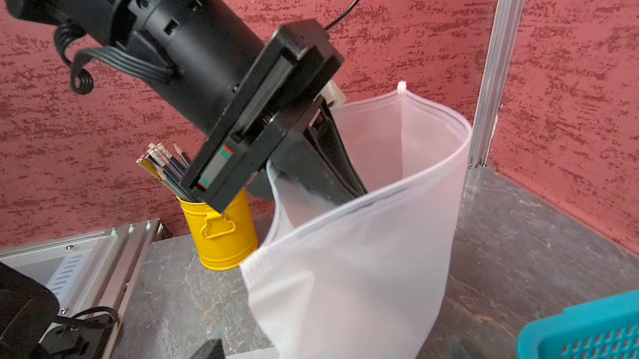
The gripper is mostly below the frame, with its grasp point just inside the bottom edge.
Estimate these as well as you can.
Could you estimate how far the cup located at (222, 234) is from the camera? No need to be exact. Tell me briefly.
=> Approximately 40cm.
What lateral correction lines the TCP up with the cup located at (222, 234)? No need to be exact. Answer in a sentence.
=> I'd say 16cm left.
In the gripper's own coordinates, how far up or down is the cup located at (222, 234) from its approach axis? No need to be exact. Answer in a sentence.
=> You'd move 13cm down.
